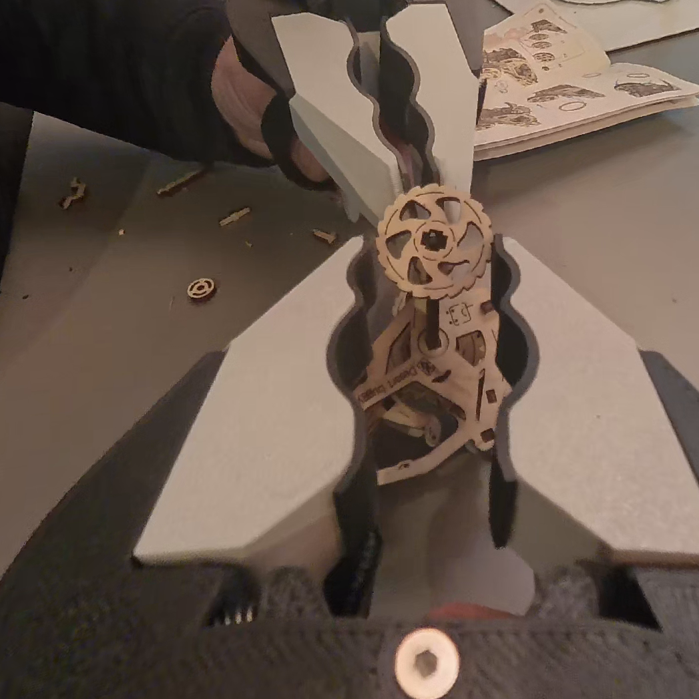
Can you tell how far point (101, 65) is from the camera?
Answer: 29.2 centimetres
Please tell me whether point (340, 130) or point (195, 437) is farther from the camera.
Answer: Point (340, 130)
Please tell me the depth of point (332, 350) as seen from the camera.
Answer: 9.5 centimetres
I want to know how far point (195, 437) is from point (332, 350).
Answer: 2.5 centimetres
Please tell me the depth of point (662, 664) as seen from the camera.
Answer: 4.9 centimetres
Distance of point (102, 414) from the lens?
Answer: 24.5 centimetres
